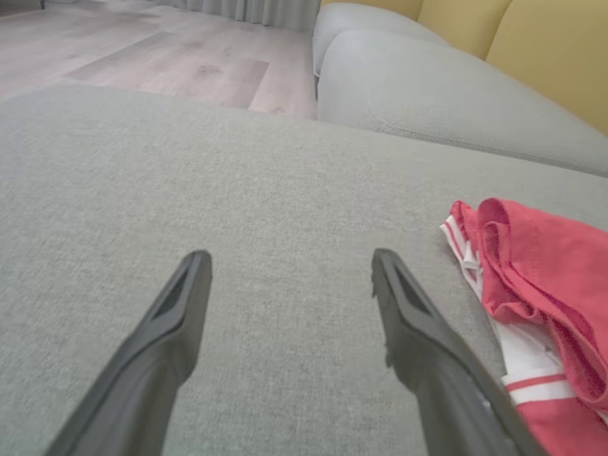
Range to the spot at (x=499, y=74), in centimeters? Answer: Maybe 113.1 cm.
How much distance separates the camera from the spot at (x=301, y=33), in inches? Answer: Somewhere near 136.4 in.
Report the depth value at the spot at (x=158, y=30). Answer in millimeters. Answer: The camera is 2549 mm from the spot at (x=158, y=30).
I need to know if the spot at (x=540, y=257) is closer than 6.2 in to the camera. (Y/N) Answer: N.
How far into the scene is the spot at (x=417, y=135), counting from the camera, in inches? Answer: About 26.0 in.
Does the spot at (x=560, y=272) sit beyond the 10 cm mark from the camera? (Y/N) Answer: Y.
